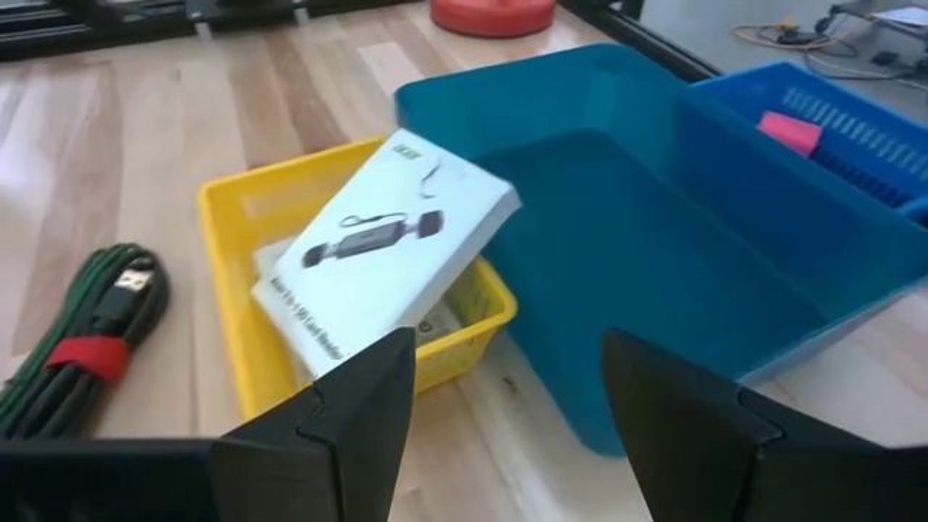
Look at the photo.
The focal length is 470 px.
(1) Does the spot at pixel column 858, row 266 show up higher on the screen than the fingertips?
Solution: yes
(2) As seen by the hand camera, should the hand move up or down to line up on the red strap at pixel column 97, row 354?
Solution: down
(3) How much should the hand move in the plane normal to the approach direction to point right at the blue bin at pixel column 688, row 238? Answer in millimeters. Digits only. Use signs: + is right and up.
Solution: [137, -37]
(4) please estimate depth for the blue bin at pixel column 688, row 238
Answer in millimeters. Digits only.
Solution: 313
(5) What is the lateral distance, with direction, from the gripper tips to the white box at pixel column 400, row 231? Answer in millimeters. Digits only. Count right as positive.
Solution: -41
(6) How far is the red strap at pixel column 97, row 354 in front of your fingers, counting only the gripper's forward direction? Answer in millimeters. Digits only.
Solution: 100
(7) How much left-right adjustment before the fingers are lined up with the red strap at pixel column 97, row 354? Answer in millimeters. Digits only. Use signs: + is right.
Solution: -188
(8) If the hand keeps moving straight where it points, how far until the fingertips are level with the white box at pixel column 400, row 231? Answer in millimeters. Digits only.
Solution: 117
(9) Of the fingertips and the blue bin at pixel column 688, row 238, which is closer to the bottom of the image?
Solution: the fingertips
